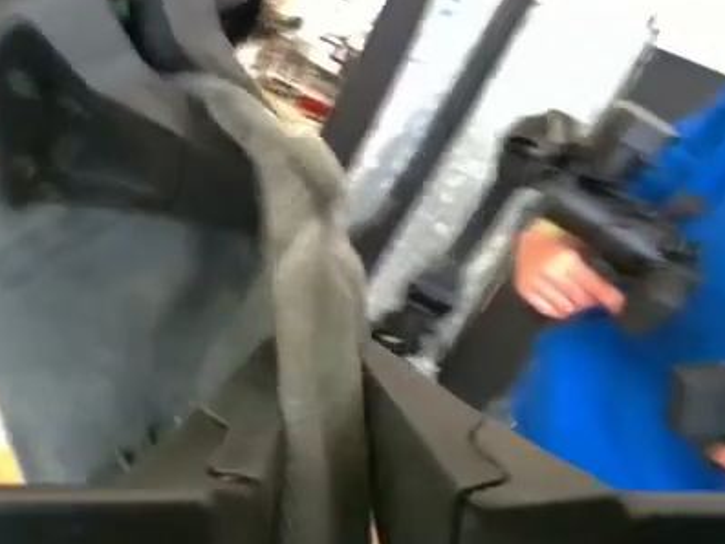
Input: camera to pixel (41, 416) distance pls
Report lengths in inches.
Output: 5.4 inches
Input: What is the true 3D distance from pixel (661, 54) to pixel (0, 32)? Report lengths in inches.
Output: 103.4 inches
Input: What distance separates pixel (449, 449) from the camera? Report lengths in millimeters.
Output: 69 millimeters
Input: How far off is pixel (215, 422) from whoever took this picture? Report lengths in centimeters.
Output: 7.0 centimeters
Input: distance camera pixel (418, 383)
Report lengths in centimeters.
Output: 8.8 centimeters
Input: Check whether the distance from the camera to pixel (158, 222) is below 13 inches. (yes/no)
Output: yes
